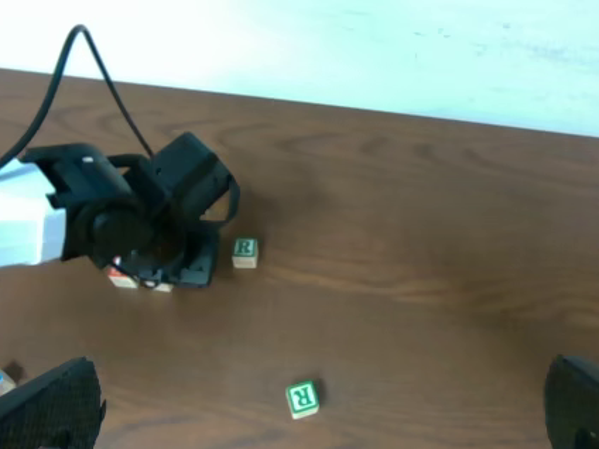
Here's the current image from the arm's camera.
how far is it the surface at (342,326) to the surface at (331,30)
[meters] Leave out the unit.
0.446
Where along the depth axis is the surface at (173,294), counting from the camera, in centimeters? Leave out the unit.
60.4
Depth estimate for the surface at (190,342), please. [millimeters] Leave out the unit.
569
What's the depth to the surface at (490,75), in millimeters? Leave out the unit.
714
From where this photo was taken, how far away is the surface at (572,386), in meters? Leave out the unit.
0.082
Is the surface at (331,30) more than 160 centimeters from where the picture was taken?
Nope
